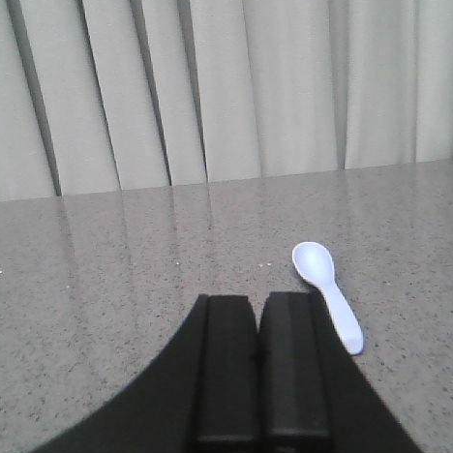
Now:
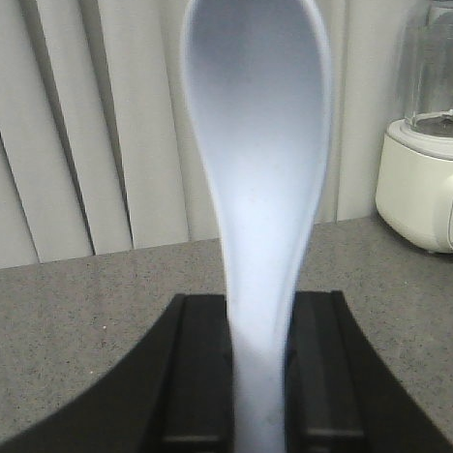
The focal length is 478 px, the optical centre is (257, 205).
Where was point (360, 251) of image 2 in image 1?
[442, 178]
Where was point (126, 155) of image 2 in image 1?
[202, 84]
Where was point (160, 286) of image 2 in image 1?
[232, 203]
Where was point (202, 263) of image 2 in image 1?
[274, 191]
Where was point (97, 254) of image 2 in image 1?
[173, 185]
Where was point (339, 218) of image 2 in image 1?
[418, 159]
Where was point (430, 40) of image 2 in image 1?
out of view
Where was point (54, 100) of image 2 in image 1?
[140, 30]
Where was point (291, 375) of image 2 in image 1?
on the gripper
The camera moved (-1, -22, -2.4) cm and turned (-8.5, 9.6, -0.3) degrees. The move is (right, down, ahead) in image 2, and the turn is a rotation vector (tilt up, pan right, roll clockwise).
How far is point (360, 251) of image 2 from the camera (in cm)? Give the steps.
Match in image 1: (442, 178)
Lens distortion: small
Without the rotation = (442, 178) rotated by (8.5, -9.6, 0.3) degrees = (358, 109)
Parallax in y = 109 - 251 = -142 px
Pixels from centre = 109 - 205 = -96 px
Depth = (focal length × move down - pixels from centre × move ahead) / parallax = (478 × (-22) - (-96) × (-2.4)) / (-142) = (-10516 - 230.4) / (-142) = -10746.4 / (-142) = 75.7 cm
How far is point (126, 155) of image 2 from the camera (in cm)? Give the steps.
Match in image 1: (202, 84)
Lens distortion: small
Without the rotation = (202, 84) rotated by (8.5, -9.6, 0.3) degrees = (114, -2)
Parallax in y = -2 - 155 = -157 px
Pixels from centre = -2 - 205 = -207 px
Depth = (focal length × move down - pixels from centre × move ahead) / parallax = (478 × (-22) - (-207) × (-2.4)) / (-157) = (-10516 - 496.8) / (-157) = -11012.8 / (-157) = 70.1 cm
